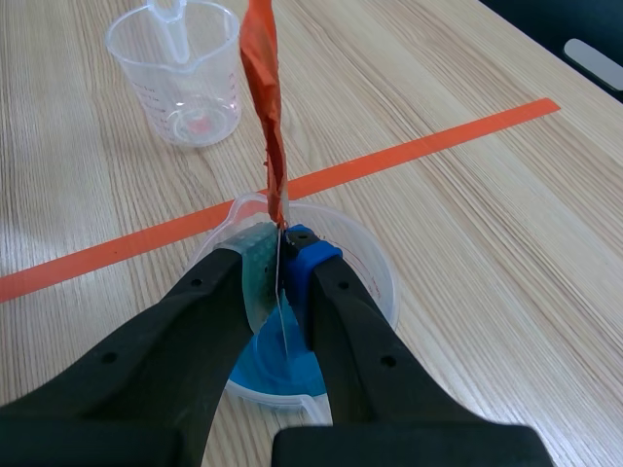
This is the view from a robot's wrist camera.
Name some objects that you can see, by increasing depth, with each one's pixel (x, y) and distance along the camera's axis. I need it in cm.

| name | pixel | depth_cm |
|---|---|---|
| clear plastic beaker | [250, 379] | 21.0 |
| clear plastic beaker | [183, 73] | 24.8 |
| orange tape strip | [54, 271] | 25.9 |
| clear plastic spoon | [170, 20] | 30.2 |

